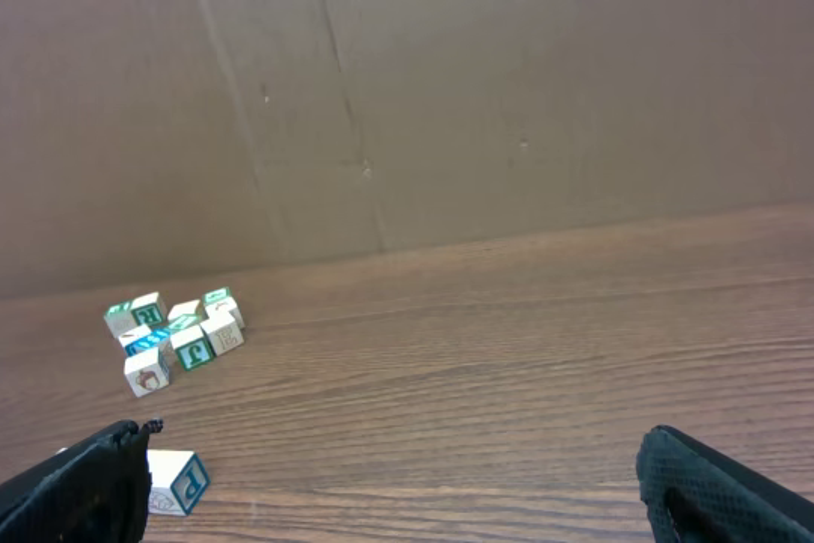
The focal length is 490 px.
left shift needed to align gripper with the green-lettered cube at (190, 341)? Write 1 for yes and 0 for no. 1
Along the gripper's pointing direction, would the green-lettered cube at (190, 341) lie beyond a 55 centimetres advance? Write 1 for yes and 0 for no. 0
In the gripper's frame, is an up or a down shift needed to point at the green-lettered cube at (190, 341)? down
